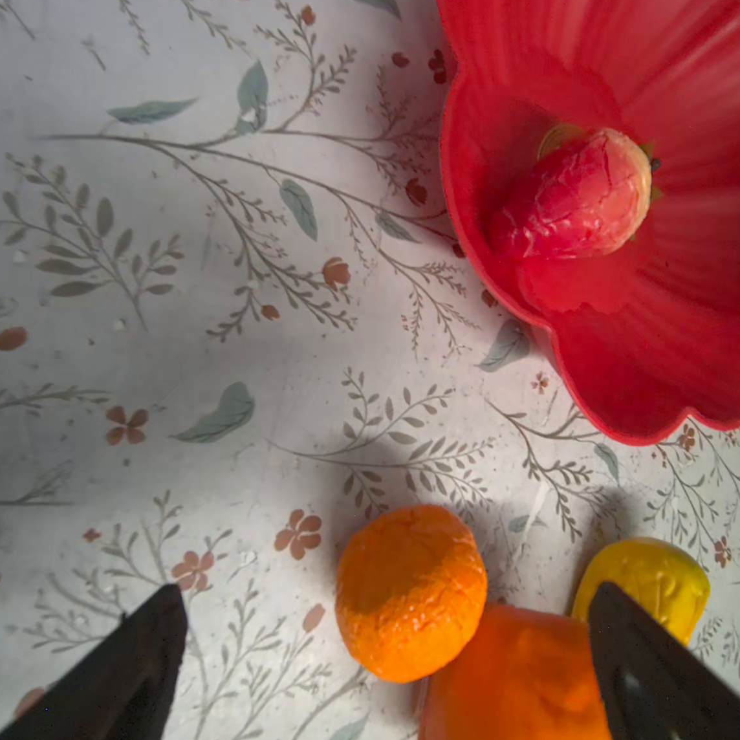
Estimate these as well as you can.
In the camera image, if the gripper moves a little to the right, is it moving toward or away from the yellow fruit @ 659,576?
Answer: Toward.
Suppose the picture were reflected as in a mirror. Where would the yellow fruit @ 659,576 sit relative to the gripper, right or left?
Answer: Left.
